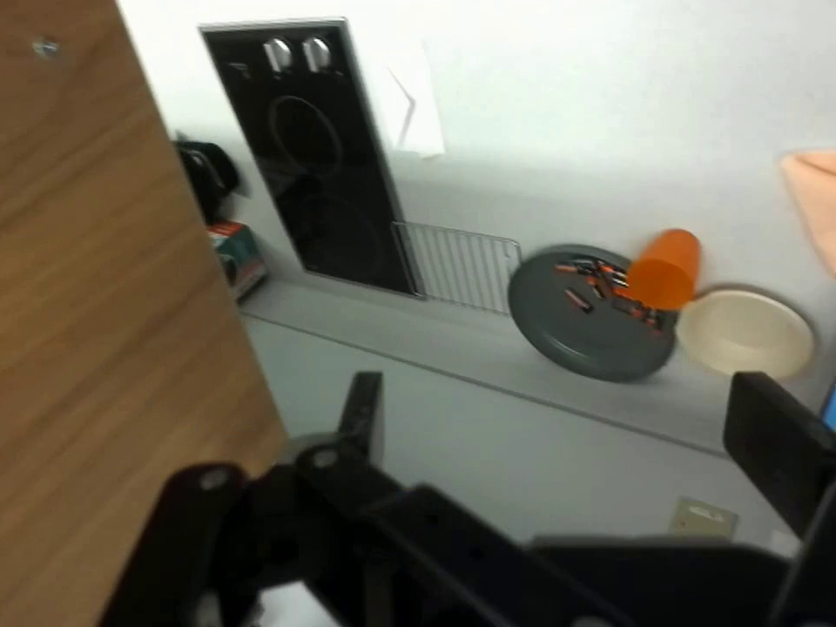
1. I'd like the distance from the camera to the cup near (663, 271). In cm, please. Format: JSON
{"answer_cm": 74.2}
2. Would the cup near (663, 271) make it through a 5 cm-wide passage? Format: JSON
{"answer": false}
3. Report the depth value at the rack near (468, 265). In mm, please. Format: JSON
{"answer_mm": 1039}
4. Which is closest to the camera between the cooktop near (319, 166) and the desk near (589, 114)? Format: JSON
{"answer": "desk"}
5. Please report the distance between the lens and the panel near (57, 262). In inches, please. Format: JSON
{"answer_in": 10.8}
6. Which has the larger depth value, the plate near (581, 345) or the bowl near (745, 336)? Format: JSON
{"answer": "plate"}
